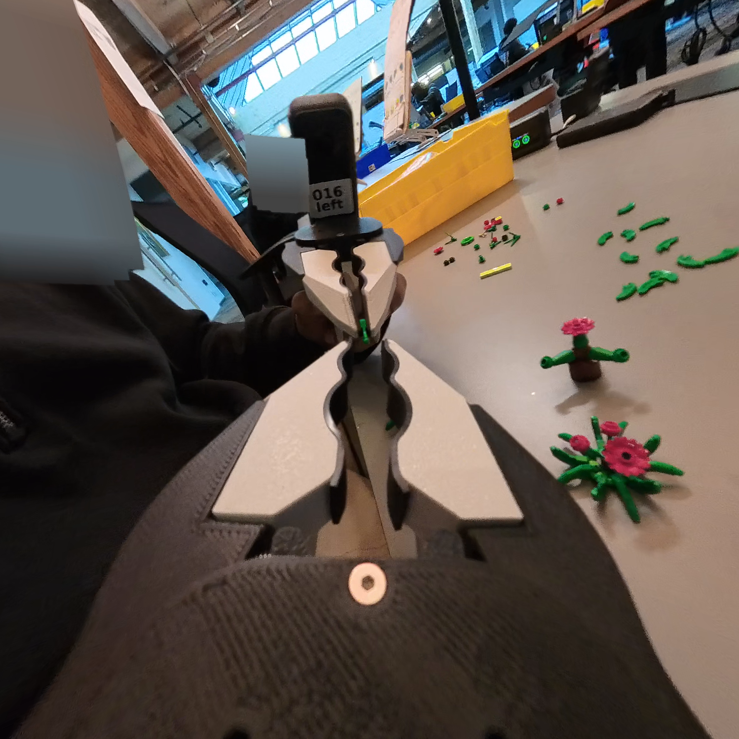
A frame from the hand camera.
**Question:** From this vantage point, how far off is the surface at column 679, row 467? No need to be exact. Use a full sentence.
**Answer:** The estimated depth of the surface at column 679, row 467 from the camera is 5in.

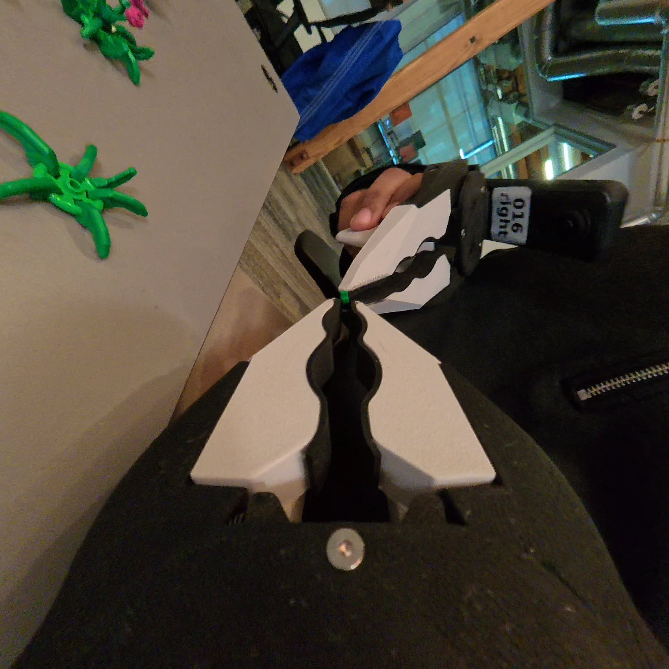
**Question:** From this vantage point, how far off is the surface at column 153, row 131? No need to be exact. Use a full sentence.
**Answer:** The estimated depth of the surface at column 153, row 131 from the camera is 7in.

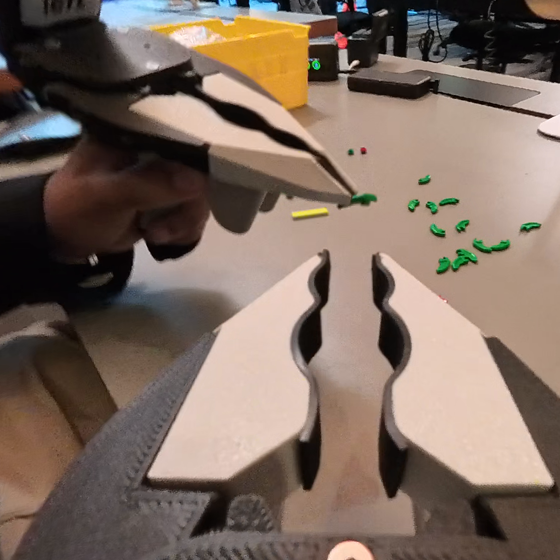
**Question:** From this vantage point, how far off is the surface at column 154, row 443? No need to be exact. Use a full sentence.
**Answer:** The estimated depth of the surface at column 154, row 443 from the camera is 3in.

